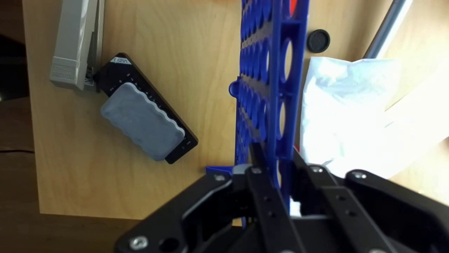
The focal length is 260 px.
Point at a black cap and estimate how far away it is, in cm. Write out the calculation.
Location: (319, 41)
Endpoints: (318, 29), (318, 53)
Apparent span = 53 - 29 = 24 px
Physical span: about 3.1 cm
Distance = focal length * physical span / apparent span = 260 * 3.1 / 24 = 33.6 cm
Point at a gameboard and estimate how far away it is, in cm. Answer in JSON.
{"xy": [289, 84], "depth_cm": 12.7}
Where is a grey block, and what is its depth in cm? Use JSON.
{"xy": [143, 121], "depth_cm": 33.5}
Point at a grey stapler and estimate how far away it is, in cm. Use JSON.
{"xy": [72, 44], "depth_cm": 30.1}
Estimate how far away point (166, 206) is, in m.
0.101
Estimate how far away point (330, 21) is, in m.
0.346
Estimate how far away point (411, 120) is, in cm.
39.2
